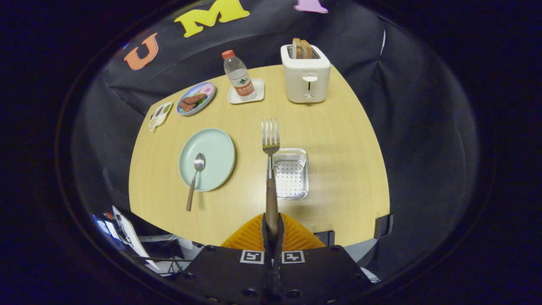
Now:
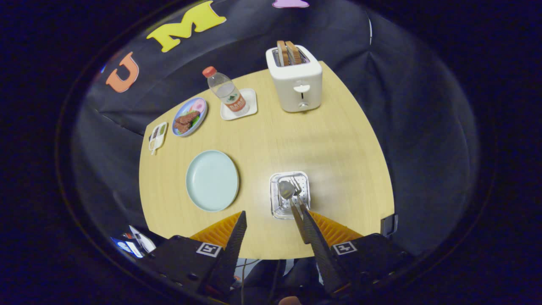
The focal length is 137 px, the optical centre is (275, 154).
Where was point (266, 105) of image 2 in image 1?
[273, 95]
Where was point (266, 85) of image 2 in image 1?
[276, 78]
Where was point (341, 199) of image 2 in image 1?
[336, 191]
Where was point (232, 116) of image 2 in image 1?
[238, 101]
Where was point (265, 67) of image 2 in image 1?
[278, 61]
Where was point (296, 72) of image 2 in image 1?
[306, 64]
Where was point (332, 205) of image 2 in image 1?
[327, 196]
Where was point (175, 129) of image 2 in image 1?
[179, 109]
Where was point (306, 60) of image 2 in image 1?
[317, 57]
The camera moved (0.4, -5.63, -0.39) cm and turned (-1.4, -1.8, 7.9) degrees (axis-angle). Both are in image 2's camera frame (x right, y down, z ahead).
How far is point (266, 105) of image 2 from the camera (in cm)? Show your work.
Same point in image 1: (273, 95)
Lens distortion: too large to triangulate
Estimated depth: about 43.2 cm
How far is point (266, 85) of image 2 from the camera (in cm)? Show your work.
Same point in image 1: (276, 78)
Lens distortion: too large to triangulate
Estimated depth: about 46.7 cm
